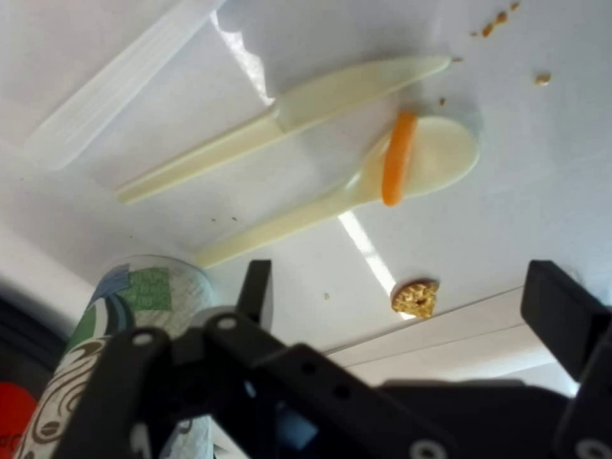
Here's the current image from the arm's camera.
the orange stick located at (400, 159) z-depth (cm) = 18.3
distant one of the surface at (11, 192), the surface at (398, 329) = surface at (398, 329)
the surface at (366, 365) z distance from camera (cm) = 32.9
the pale spoon located at (306, 215) distance from lens (cm) = 22.1
the orange stick located at (400, 159)–the pale spoon located at (306, 215) distance (cm) = 5.7
depth of the surface at (113, 222) (cm) = 22.1
